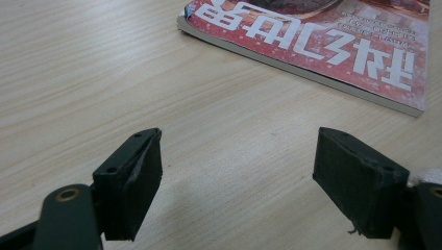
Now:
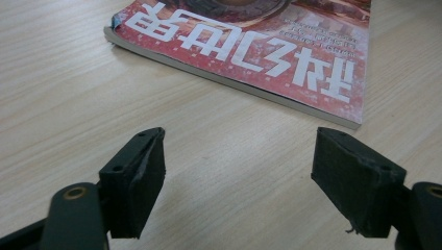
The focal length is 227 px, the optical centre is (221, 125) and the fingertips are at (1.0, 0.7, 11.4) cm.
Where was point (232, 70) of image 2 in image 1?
[295, 57]
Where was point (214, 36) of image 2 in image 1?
[275, 27]
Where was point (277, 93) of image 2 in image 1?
[340, 79]
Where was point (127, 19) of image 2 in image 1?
[196, 9]
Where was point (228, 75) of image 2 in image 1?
[292, 62]
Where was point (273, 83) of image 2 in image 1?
[335, 71]
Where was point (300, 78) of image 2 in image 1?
[361, 67]
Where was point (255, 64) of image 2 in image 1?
[316, 52]
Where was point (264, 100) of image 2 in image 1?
[325, 87]
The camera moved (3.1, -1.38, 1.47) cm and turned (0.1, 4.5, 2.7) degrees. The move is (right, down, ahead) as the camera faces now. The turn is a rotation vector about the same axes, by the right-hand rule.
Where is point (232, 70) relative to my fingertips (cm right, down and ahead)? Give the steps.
Match in image 1: (295, 57)
Lens distortion: small
Without the rotation = (295, 57) rotated by (-0.1, -4.5, -2.7) degrees = (273, 56)
Shift in x = 273 - 232 = 41 px
Pixels from centre = 273 - 221 = 52 px
Depth = (focal length * move right - pixels from centre * move ahead) / shift = (227 * 3.1 - 52 * 1.47) / 41 = (703.7 - 76.44) / 41 = 627.26 / 41 = 15.3 cm
Right of the camera = (x - centre x) * depth / focal length = (232 - 221) * 15.3 / 227 = 0.7 cm
Down from the camera = (y - centre y) * depth / focal length = (70 - 125) * 15.3 / 227 = -3.7 cm
From the fingertips = (right, down, depth) - fingertips = (0.7, -3.7, 15.3) - (1.0, 0.7, 11.4) = (-0.3, -4.4, 3.9) cm
Between the fingers? no
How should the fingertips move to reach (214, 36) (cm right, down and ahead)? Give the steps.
Match in image 1: (275, 27)
Lens distortion: small
Without the rotation = (275, 27) rotated by (-0.1, -4.5, -2.7) degrees = (252, 27)
Shift in x = 252 - 214 = 38 px
Pixels from centre = 252 - 221 = 31 px
Depth = (focal length * move right - pixels from centre * move ahead) / shift = (227 * 3.1 - 31 * 1.47) / 38 = (703.7 - 45.57) / 38 = 658.13 / 38 = 17.3 cm
Right of the camera = (x - centre x) * depth / focal length = (214 - 221) * 17.3 / 227 = -0.5 cm
Down from the camera = (y - centre y) * depth / focal length = (36 - 125) * 17.3 / 227 = -6.8 cm
From the fingertips = (right, down, depth) - fingertips = (-0.5, -6.8, 17.3) - (1.0, 0.7, 11.4) = (-1.5, -7.5, 5.9) cm
Between the fingers? no
